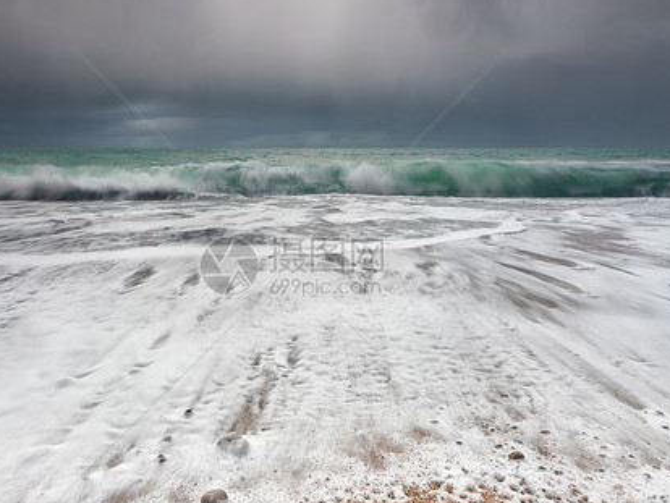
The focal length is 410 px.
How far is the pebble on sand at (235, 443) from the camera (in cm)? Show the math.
Opposite edges: (217, 445), (250, 445)
True size ≈ 14.7 cm
Apparent size = 250 − 217 = 33 px
Distance from the camera = focal length × true size / apparent size = 410 × 14.7 / 33 = 182.6 cm
